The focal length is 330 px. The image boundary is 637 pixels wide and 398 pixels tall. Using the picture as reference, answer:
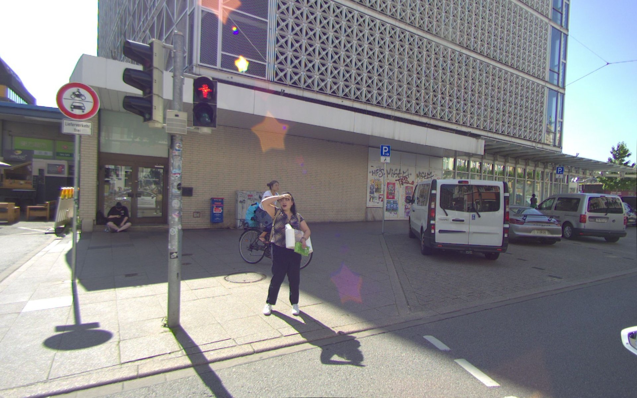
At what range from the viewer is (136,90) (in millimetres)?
3531

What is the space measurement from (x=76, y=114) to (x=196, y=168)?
6.95 m

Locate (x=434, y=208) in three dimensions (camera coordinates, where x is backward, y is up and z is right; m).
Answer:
(-7.84, -0.16, 2.71)

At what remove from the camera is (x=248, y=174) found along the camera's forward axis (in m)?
13.3

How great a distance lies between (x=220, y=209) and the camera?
41.8 feet

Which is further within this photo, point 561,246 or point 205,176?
point 205,176

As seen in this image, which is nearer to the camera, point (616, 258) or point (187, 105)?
point (187, 105)

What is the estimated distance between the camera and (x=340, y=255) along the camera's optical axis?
7.79 metres

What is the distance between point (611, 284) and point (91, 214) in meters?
13.9

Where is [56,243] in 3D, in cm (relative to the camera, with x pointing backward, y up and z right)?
(-826, -104, -669)

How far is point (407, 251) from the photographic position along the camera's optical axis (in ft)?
28.3

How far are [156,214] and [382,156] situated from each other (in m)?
9.75

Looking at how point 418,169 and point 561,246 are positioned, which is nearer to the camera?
point 561,246

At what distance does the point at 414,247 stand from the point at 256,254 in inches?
180

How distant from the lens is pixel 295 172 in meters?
14.4

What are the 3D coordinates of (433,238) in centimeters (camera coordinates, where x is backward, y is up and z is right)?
(-784, -86, 270)

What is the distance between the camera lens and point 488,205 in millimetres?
7676

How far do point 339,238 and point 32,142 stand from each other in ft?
62.1

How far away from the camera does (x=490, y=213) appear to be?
7619mm

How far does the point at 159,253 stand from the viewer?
7.55m

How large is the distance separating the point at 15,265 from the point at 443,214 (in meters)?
8.85

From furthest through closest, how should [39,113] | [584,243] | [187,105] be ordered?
[39,113]
[584,243]
[187,105]

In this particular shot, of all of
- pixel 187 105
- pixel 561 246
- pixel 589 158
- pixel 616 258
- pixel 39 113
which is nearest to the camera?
pixel 187 105
